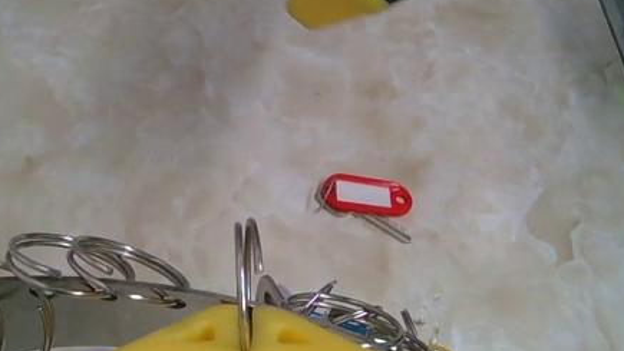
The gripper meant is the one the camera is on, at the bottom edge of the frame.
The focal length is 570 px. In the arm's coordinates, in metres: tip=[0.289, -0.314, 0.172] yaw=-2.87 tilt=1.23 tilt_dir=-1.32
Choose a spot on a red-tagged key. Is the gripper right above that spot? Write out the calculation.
Red-tagged key: at (366, 196)
Going straight down, the gripper lands: below the picture
Gap right in the picture ≈ 0.073 m
Gap up in the picture ≈ 0.145 m
Picture right, in the arm's axes = (cos(yaw), sin(yaw)) = (cos(-2.87), sin(-2.87)) = (-0.963, -0.268)
Picture up, in the arm's axes = (-sin(yaw), cos(yaw)) = (0.268, -0.963)
Move = gap right × picture right + gap up × picture up = 0.073 × (-0.963, -0.268) + 0.145 × (0.268, -0.963) = (-0.031, -0.159) m
New position = tip + move = (0.289, -0.314) + (-0.031, -0.159) = (0.258, -0.473) m
Distance to move = √((-0.031)² + (-0.159)²) = 0.162 m
Lined up (within 0.02 m)? 0.162 ≥ 0.02, so no
